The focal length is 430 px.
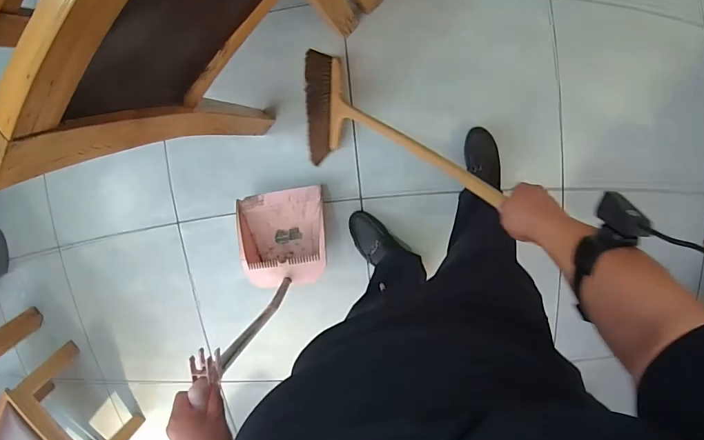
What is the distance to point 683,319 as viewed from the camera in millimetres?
238

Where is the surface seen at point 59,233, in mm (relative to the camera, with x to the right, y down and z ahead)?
(-1169, -11, 1406)

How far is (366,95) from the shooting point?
3.835 ft

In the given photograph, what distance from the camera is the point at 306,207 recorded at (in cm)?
121.9

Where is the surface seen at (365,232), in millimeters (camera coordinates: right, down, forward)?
(40, 36, 1251)

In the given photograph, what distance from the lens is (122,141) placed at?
52.5 centimetres

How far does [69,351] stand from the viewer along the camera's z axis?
1.49m

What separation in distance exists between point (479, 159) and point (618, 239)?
2.681 ft

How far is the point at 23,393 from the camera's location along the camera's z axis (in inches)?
44.72

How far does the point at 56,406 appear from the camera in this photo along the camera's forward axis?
1.68 metres

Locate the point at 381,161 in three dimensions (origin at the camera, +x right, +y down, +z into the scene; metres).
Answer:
(0.083, -0.172, 1.235)

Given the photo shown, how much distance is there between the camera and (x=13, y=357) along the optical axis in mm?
1517

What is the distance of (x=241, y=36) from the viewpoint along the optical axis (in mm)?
715

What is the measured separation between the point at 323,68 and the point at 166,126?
61.0 centimetres

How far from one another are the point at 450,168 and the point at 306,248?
0.61 metres

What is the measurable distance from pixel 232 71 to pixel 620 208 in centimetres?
112.8
